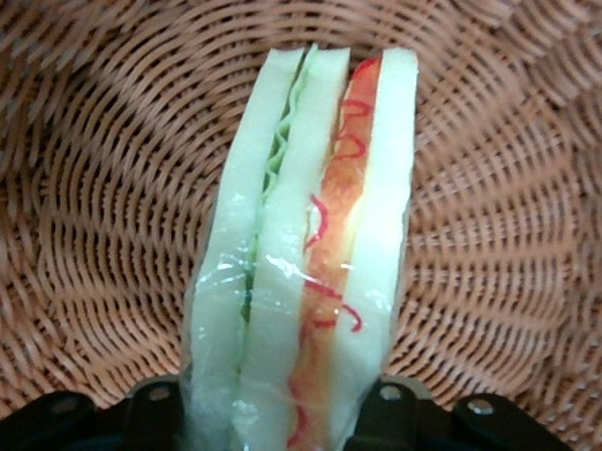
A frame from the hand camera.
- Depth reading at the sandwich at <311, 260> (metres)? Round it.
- 0.13m
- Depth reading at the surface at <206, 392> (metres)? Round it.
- 0.12m
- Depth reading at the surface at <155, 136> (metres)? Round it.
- 0.20m
